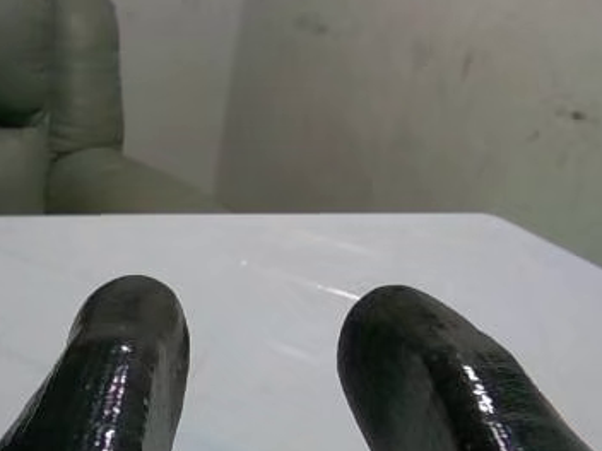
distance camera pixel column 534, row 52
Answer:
Somewhere near 1.039m.
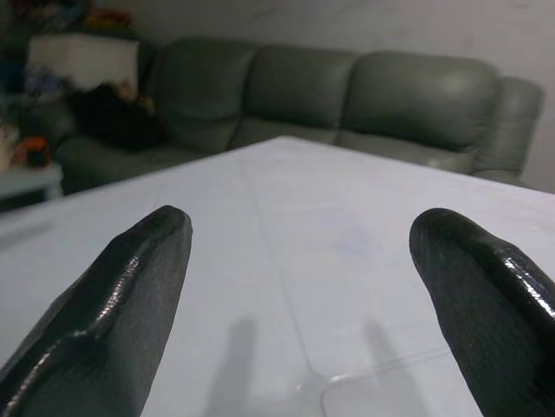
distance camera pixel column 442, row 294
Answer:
Somewhere near 0.086m.
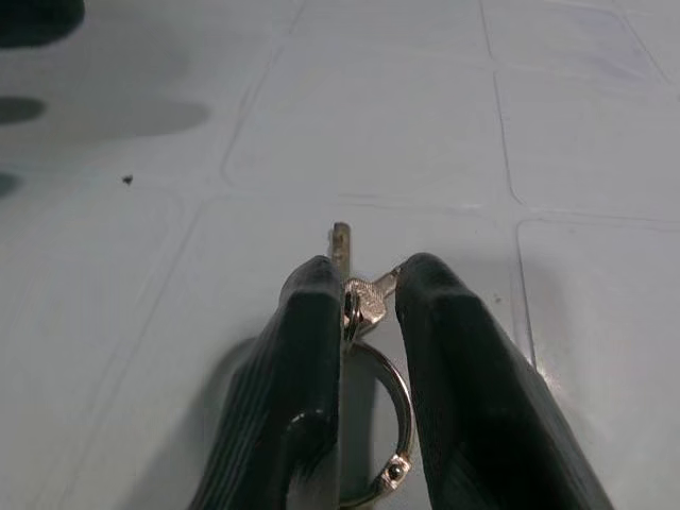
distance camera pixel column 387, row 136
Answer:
Somewhere near 0.173m.
